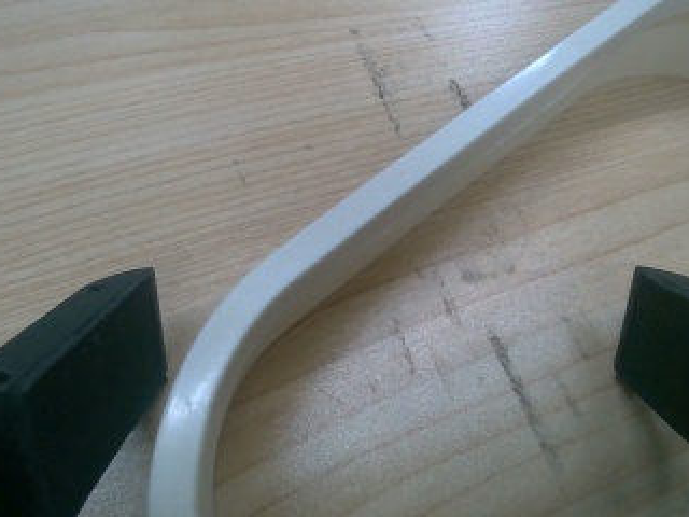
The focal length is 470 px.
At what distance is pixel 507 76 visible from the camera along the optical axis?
0.135 meters

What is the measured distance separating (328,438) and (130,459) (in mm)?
36

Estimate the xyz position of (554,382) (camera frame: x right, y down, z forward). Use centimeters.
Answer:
(4.3, 2.6, 9.6)

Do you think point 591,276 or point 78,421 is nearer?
point 78,421

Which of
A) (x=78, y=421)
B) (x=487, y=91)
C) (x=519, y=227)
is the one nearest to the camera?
(x=78, y=421)

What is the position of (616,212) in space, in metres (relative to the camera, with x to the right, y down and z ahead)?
(0.067, -0.011, 0.115)

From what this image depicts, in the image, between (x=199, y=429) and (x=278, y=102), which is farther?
(x=278, y=102)

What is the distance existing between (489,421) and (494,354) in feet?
0.045

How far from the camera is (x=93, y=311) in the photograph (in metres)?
0.068

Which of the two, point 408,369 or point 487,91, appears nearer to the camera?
point 408,369

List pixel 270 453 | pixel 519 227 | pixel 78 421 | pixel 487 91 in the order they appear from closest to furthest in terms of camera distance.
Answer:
pixel 78 421 → pixel 270 453 → pixel 519 227 → pixel 487 91

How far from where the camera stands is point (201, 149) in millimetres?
122

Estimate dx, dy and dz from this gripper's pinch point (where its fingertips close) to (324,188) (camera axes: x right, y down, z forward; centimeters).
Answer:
(-1.4, -2.5, 0.3)

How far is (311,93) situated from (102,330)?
89 millimetres

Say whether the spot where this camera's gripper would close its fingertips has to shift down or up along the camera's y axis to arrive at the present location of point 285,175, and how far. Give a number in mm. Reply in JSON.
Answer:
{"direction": "up", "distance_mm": 28}

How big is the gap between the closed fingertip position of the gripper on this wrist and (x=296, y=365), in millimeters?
29

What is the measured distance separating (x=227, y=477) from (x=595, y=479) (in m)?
0.070

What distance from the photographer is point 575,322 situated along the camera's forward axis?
0.102m

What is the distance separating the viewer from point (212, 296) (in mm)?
104

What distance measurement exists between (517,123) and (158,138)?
9.0cm

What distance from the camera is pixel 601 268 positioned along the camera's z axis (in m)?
0.108

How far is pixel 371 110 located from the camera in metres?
0.128

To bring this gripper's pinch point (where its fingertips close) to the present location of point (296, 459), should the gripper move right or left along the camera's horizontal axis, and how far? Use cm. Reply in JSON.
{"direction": "left", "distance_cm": 1.8}

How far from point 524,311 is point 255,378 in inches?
2.35

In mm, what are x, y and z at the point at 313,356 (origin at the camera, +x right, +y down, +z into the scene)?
(-7, 21, 98)

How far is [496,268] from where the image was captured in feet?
0.353

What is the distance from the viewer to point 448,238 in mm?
111
